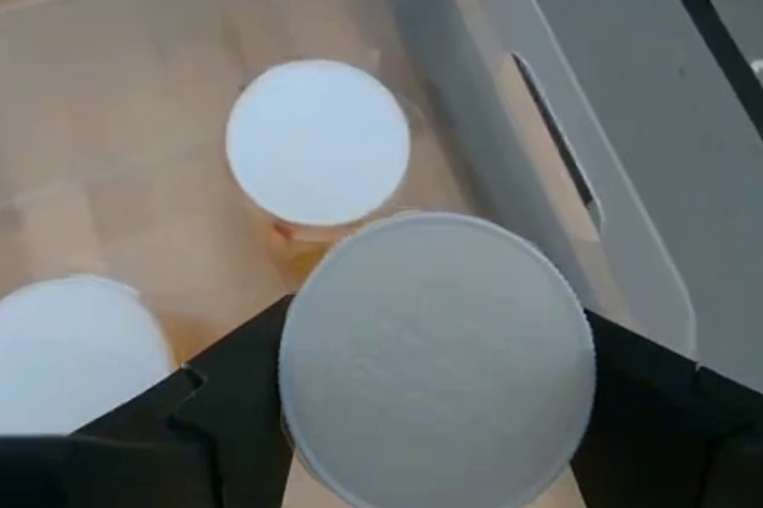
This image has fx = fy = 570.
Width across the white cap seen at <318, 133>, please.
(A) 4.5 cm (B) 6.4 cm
(A)

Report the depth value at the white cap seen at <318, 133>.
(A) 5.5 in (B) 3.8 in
(A)

